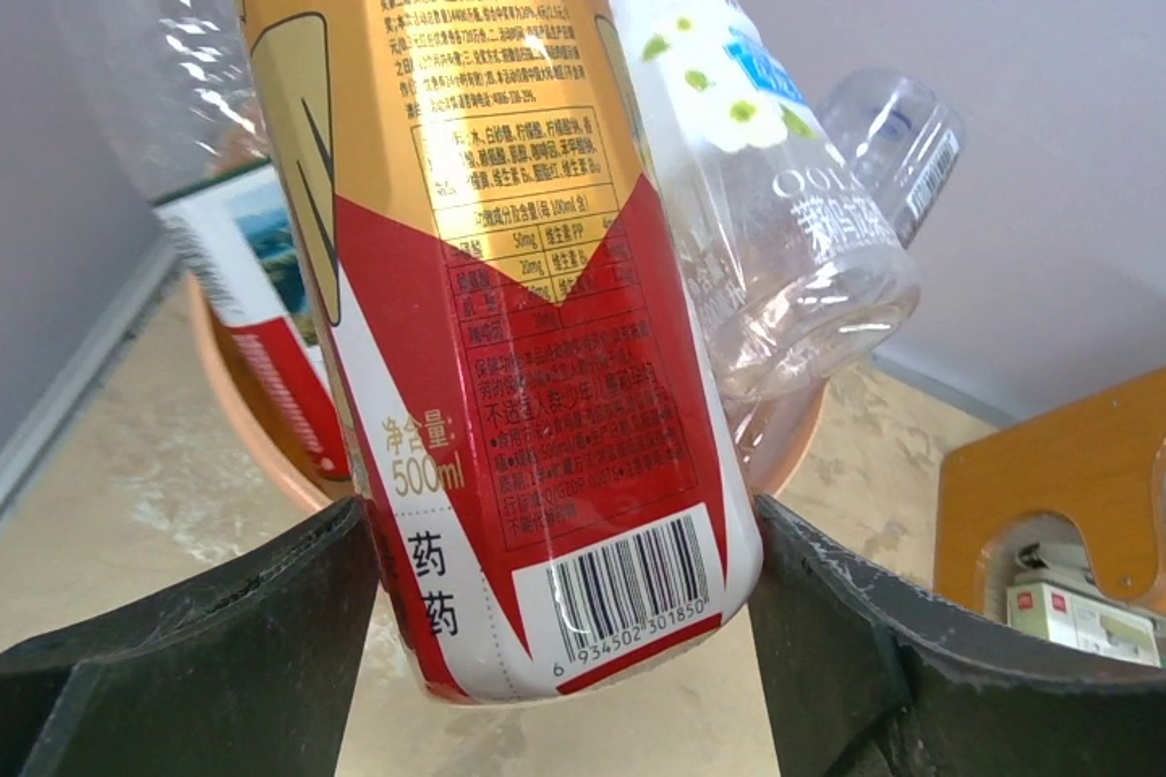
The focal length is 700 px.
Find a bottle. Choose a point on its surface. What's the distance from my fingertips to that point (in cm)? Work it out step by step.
Where the fingertips would meet: at (563, 508), depth ≈ 14.8 cm
Bottle: at (551, 489), depth ≈ 10.4 cm
Forward = object depth − fingertip depth = 10.4 − 14.8 = -4.4 cm
Right of the fingertips ≈ 0.0 cm
Down from the fingertips ≈ -1.0 cm
Distance = √(forward² + right² + down²) = √((-4.4)² + 0.0² + (-1.0)²) = 4.5 cm
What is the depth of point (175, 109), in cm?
16.8
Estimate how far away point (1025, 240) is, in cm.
48.3
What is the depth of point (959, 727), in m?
0.061
